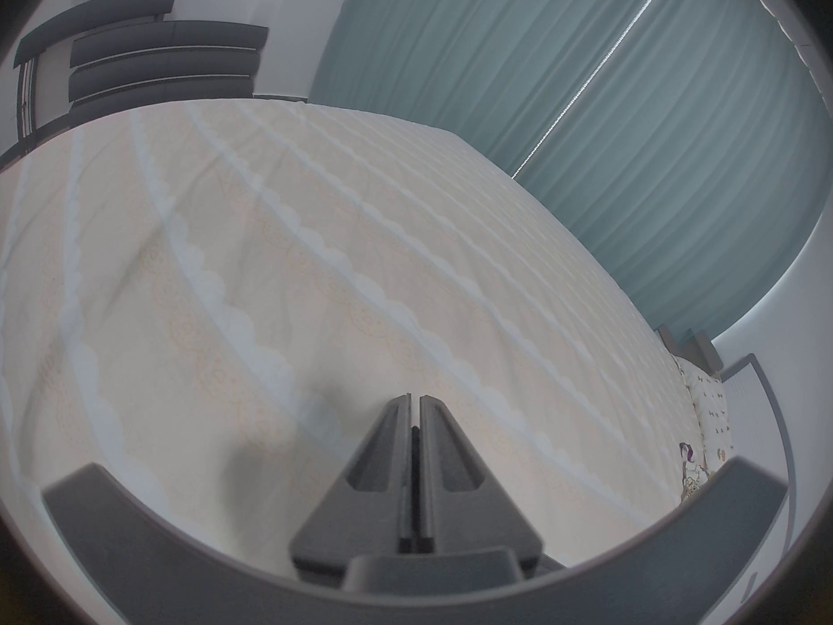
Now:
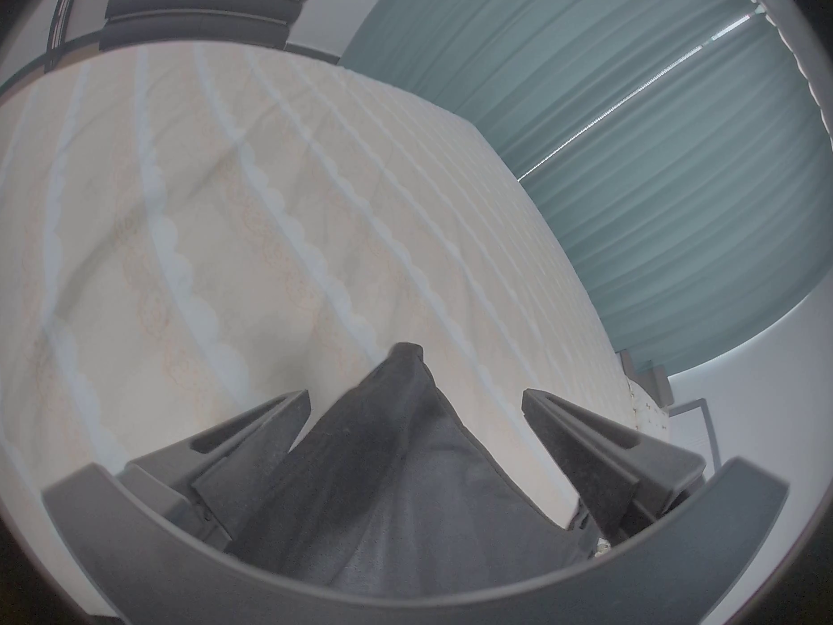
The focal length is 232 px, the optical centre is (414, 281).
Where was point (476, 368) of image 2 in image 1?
[532, 441]
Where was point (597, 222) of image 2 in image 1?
[604, 201]
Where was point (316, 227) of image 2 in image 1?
[271, 315]
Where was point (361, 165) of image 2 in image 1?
[330, 206]
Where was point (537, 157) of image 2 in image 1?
[527, 150]
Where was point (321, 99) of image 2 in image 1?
[276, 139]
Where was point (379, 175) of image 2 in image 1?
[357, 213]
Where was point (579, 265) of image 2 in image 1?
[596, 250]
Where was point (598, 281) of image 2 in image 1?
[619, 262]
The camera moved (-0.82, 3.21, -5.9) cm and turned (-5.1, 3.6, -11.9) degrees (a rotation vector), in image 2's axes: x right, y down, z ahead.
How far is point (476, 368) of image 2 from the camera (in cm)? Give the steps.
Same point in image 1: (532, 441)
Lens distortion: too large to triangulate
Estimated depth ≈ 20.5 cm
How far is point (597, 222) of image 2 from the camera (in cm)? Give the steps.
Same point in image 1: (604, 201)
Lens distortion: too large to triangulate
Estimated depth ≈ 103.3 cm
